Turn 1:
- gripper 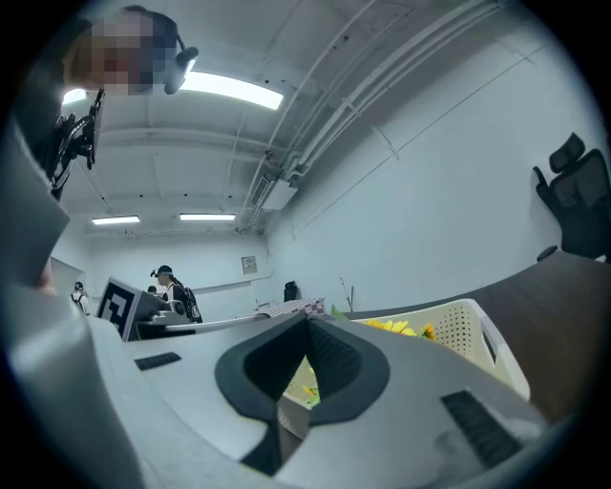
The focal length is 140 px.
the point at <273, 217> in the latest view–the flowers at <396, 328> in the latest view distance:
4.12m.
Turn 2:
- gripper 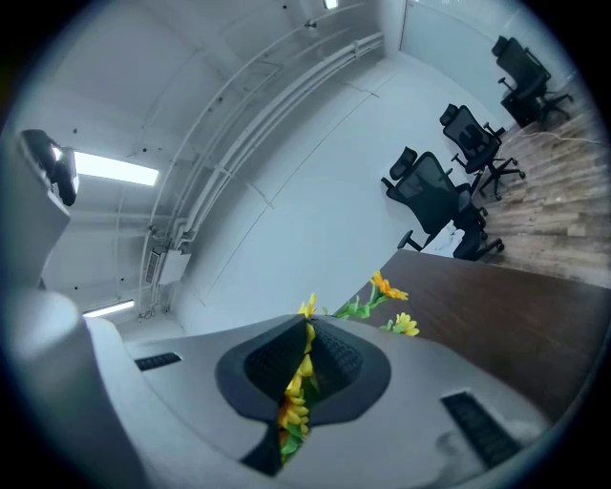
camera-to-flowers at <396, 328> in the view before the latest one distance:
0.19m.
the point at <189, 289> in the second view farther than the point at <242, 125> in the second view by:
0.68m.
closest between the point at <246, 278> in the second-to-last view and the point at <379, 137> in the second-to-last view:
The point at <379, 137> in the second-to-last view.
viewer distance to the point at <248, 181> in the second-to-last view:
2.96m.
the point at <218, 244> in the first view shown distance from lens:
3.77m.
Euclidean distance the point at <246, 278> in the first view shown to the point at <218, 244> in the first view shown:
1.27m.
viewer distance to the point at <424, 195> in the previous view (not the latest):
1.24m.
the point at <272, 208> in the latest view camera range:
1.99m.
